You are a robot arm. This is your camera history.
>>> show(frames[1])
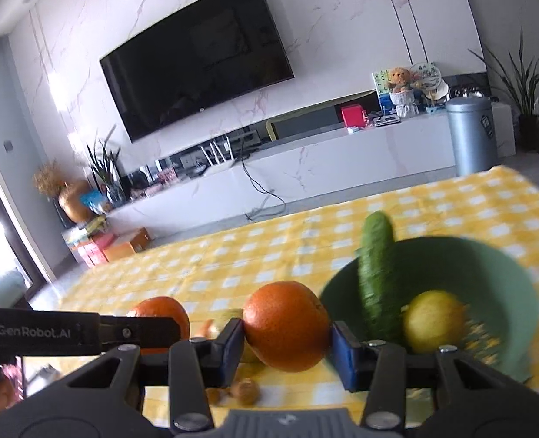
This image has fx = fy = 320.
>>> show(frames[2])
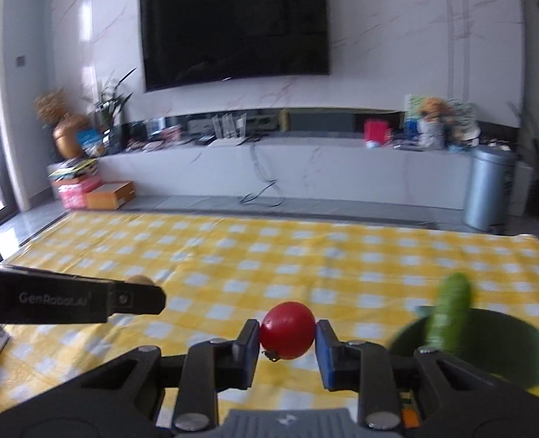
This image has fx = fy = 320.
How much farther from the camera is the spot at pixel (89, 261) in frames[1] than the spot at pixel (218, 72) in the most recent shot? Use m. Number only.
0.5
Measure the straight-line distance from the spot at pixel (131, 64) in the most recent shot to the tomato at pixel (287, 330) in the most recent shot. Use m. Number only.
2.4
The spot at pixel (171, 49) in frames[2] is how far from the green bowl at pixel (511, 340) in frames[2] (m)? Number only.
2.2
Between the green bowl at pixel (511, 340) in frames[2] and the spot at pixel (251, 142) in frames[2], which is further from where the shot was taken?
spot at pixel (251, 142) in frames[2]
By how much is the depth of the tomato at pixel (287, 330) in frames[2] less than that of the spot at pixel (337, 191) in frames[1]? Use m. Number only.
1.7
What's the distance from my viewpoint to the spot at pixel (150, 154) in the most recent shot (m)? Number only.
2.0
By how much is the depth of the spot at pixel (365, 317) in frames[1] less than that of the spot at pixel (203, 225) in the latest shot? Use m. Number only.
0.4
